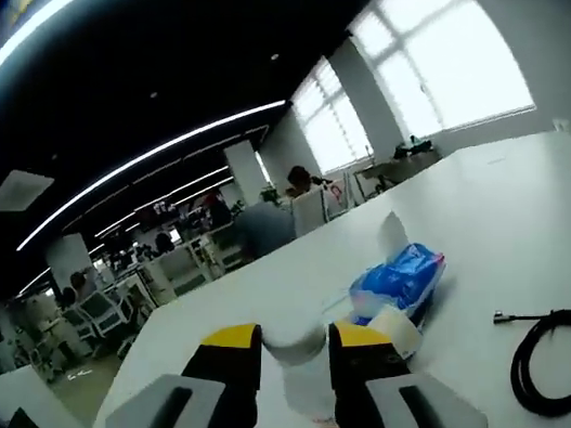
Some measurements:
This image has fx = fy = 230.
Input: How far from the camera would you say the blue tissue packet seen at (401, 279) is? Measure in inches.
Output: 10.4 in.
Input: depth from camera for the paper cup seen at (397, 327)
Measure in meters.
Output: 0.208 m.
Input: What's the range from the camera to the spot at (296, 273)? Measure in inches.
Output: 26.1 in.
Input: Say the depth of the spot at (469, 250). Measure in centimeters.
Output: 33.0 cm.
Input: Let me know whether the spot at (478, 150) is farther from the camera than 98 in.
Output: No.
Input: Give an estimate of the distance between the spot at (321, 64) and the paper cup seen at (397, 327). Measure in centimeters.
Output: 405.1 cm.
